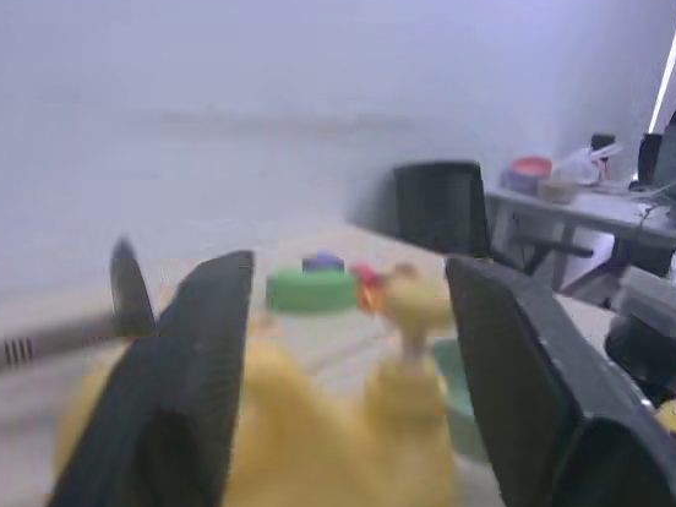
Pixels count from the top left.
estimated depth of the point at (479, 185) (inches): 50.1
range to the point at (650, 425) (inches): 2.6
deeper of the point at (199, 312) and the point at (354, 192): point at (354, 192)
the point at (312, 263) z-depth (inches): 27.4
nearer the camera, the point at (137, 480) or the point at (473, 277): point at (137, 480)
